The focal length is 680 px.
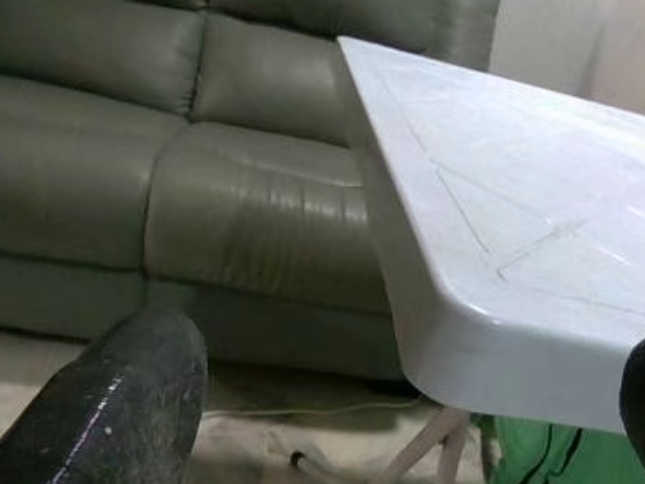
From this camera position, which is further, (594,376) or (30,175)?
(30,175)

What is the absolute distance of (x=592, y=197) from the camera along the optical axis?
48.0cm

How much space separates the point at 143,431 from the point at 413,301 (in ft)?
0.774

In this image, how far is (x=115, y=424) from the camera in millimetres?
69

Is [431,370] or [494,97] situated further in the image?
[494,97]

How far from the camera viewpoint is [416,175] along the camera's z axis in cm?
41.5

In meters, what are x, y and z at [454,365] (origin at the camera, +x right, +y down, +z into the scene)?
(0.054, 0.050, 0.268)

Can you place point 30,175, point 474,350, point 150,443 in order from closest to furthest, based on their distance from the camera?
1. point 150,443
2. point 474,350
3. point 30,175

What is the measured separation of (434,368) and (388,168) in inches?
6.87

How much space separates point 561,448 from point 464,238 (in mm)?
836

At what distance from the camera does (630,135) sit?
76.3 centimetres

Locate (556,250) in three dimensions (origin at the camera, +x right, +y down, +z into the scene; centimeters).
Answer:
(12.4, 0.4, 34.9)

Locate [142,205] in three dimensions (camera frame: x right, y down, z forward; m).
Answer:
(-0.276, -0.056, 1.074)

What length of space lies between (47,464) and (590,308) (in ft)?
0.881

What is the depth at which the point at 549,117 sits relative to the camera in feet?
2.375

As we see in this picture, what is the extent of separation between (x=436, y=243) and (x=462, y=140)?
24.9 centimetres

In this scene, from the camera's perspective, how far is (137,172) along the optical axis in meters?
1.084

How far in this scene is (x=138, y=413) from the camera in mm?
73

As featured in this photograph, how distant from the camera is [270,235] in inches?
43.21

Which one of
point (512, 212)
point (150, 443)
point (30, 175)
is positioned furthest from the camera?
point (30, 175)

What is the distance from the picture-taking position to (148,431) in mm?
76

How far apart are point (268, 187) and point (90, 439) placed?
41.91 inches

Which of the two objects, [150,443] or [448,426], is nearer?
[150,443]
